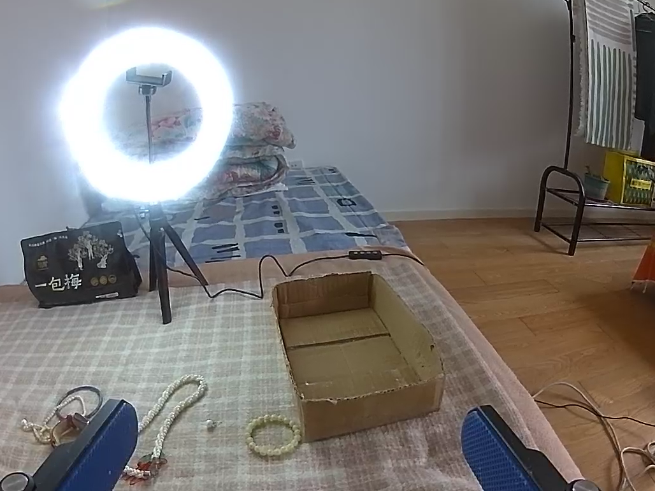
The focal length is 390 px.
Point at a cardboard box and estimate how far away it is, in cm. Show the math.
Position in the image: (362, 361)
Opposite edges: (286, 364), (429, 332)
Size in pixels = √((429 − 286)² + (364 − 332)²) = 147 px
Real size ≈ 19.3 cm
Distance from the camera = focal length × real size / size in pixels = 390 × 19.3 / 147 = 51.2 cm
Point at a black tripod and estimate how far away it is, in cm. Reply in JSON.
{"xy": [160, 228], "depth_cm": 64.4}
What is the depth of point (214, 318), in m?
0.643
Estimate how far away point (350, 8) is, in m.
1.484
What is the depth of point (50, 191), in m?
1.045
